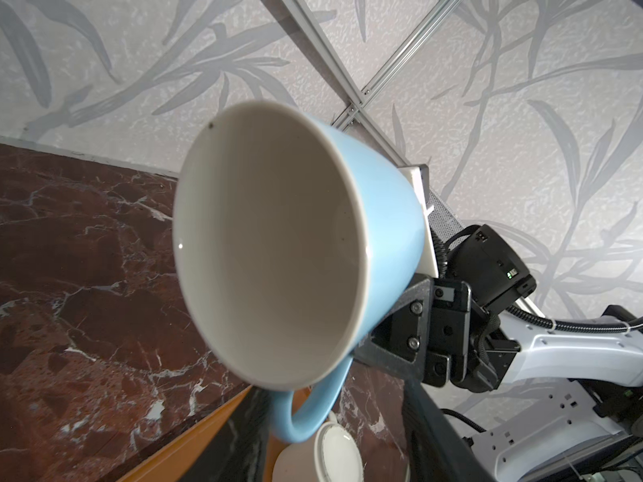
pixel <477, 375> depth (from camera) (centimetres): 26
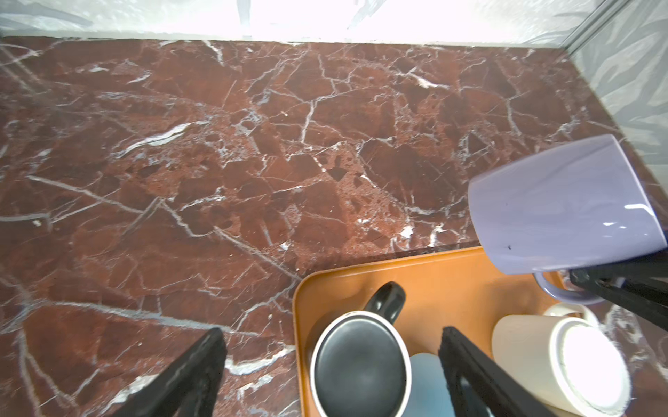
pixel <423, 303> depth (from camera) (centimetres): 30
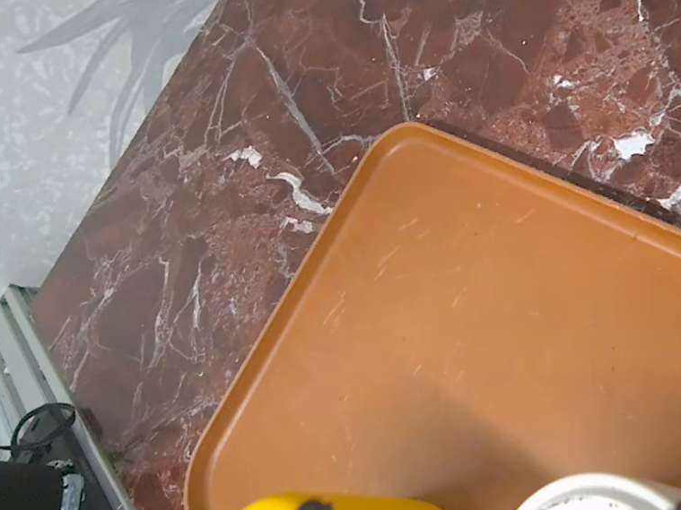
pixel <163, 90> depth (from camera) (centimetres): 71
